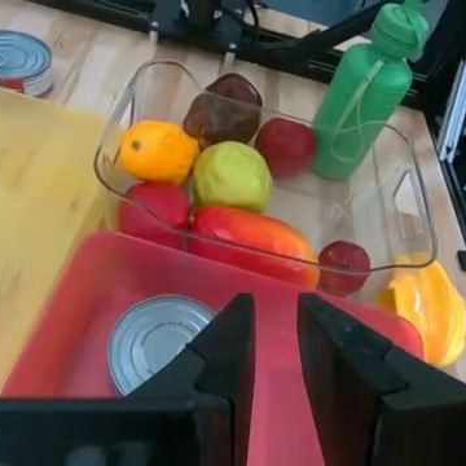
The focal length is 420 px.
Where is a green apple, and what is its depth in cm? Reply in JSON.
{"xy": [229, 175], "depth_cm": 35.8}
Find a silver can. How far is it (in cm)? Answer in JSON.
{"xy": [154, 343], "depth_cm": 29.0}
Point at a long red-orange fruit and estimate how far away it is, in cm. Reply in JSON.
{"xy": [253, 240], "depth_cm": 33.3}
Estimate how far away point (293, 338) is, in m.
0.347
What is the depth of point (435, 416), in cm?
4.6
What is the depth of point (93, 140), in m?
0.378
